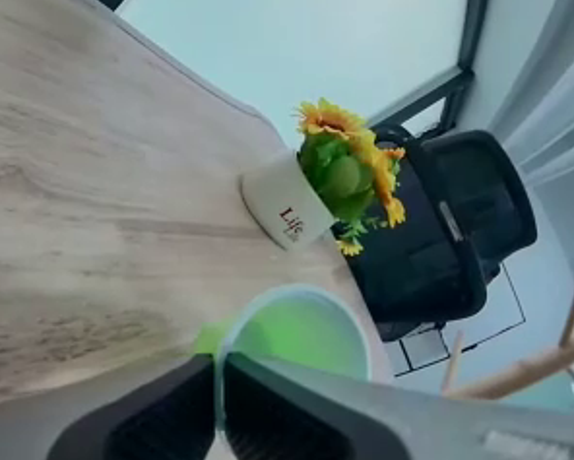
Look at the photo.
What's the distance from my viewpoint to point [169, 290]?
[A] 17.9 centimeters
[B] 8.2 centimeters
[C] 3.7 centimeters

A

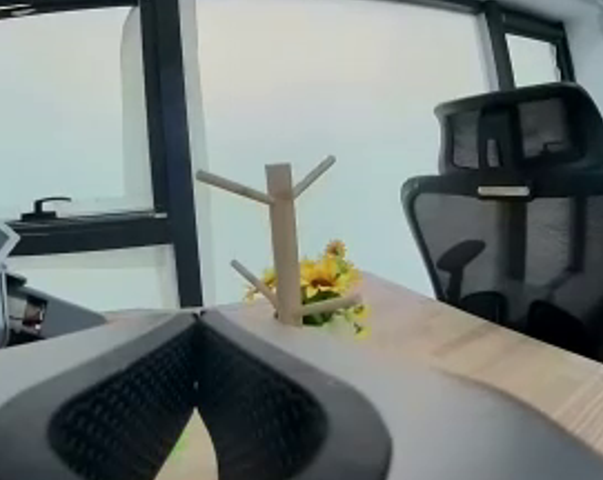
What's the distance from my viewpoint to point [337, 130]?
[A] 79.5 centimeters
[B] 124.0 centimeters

B

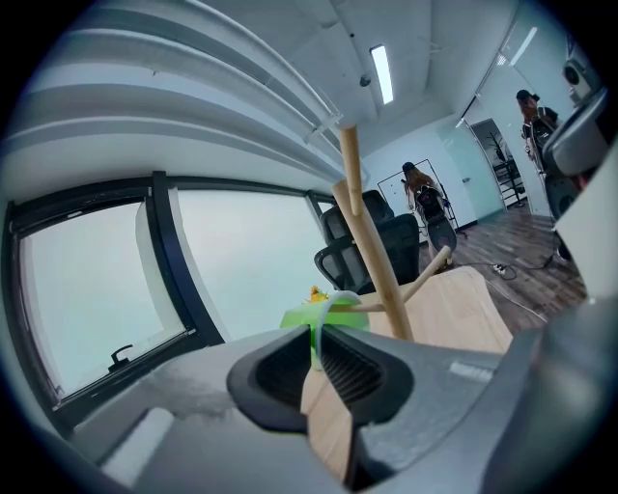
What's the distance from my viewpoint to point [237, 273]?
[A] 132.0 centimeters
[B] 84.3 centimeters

B

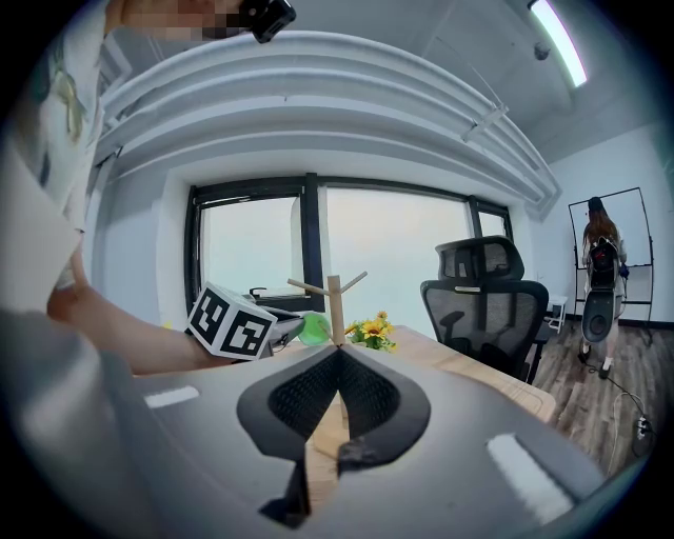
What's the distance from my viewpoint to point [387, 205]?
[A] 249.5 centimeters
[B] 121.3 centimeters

B

